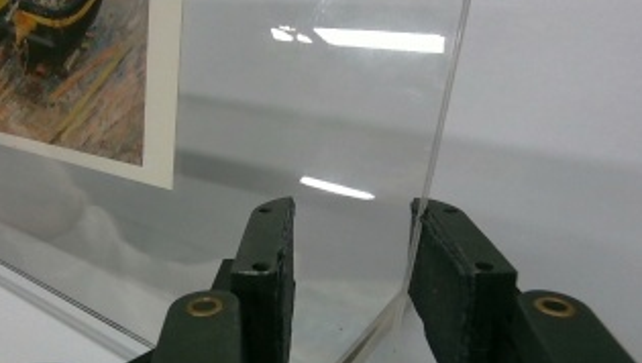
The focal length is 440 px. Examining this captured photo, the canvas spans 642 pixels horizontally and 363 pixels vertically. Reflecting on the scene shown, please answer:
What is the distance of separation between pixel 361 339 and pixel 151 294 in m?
0.113

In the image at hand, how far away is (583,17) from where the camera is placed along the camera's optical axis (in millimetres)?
248

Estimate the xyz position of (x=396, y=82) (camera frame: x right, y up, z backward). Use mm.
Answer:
(37, 48, -219)

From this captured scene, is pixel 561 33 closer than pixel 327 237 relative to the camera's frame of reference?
No

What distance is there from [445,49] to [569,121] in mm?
68

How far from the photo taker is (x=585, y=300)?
150mm

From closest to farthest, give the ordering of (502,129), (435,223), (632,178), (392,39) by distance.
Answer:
(435,223) < (632,178) < (502,129) < (392,39)

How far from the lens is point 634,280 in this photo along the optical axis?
0.151 metres

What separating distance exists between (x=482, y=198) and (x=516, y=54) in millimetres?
100

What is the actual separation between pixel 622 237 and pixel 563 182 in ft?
0.102

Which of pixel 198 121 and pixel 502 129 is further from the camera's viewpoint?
pixel 198 121

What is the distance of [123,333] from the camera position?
18.5 centimetres

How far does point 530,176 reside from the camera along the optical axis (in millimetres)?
189

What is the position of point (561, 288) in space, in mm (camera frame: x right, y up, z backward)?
(85, -38, -155)

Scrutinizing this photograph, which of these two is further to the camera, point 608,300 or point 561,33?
point 561,33

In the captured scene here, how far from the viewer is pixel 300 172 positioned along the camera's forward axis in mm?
209

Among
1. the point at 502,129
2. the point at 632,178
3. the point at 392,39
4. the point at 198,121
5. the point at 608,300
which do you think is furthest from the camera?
the point at 198,121

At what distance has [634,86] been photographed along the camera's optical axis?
208 millimetres

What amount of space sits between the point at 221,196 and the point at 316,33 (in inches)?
4.24

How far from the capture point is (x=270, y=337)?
74 millimetres

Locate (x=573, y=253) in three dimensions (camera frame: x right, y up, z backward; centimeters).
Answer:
(9.3, -2.7, -16.2)

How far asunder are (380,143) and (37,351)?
0.174 metres

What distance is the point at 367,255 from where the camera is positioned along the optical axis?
0.571ft
